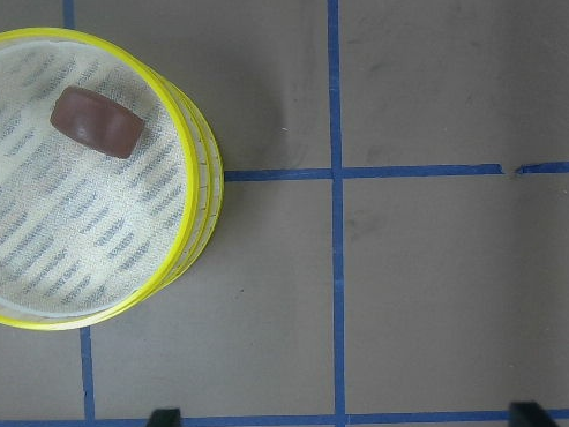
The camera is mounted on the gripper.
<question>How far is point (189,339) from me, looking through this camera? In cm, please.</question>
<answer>approx. 51.6 centimeters</answer>
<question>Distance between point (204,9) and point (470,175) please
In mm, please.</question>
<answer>approx. 287 millimeters</answer>
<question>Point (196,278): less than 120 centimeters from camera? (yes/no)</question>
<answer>yes</answer>
